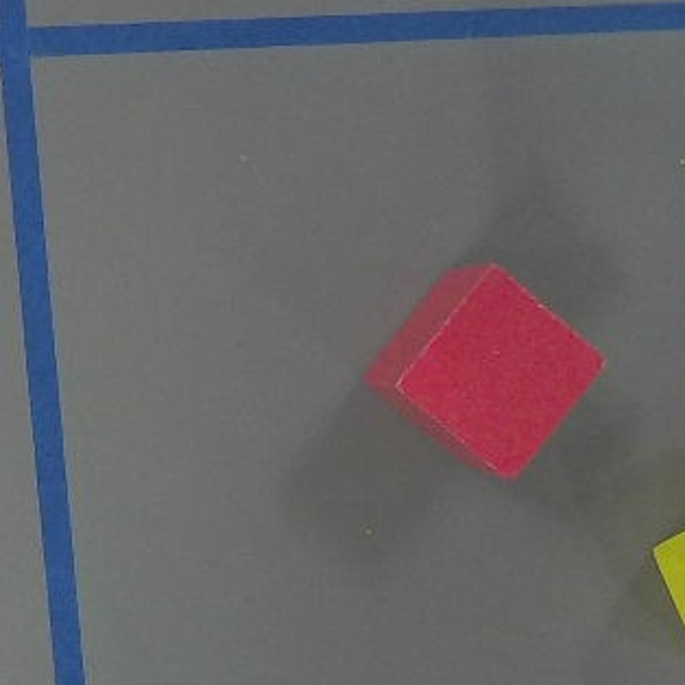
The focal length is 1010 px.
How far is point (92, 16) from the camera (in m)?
0.34
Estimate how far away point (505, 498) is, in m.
0.37
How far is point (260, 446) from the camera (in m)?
0.36
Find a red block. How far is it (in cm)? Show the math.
Position in the image: (483, 365)
Edge pixels: (434, 433), (539, 302)
Apparent size = sqrt((539 - 434)^2 + (433 - 302)^2) = 168 px
Real size: about 5.3 cm
Depth = focal length * real size / apparent size = 1010 * 5.3 / 168 = 31.9 cm
